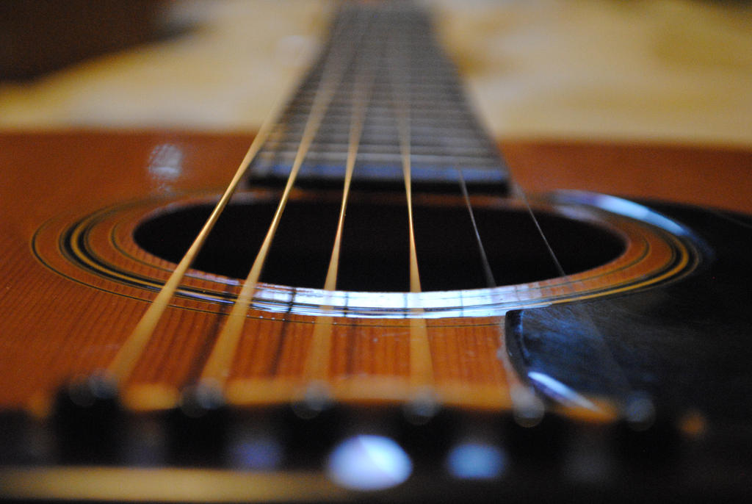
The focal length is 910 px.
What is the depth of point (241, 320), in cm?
13.4
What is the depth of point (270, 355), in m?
0.125
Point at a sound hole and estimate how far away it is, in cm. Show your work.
Position in the image: (382, 245)
Endpoints: (137, 238), (623, 249)
Span in the image = sqrt((623 - 137)**2 + (249 - 238)**2) = 486 px
Real span ~ 10.8 cm
Depth = focal length * real span / span in the image = 910 * 10.8 / 486 = 20.2 cm
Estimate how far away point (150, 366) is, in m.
0.121
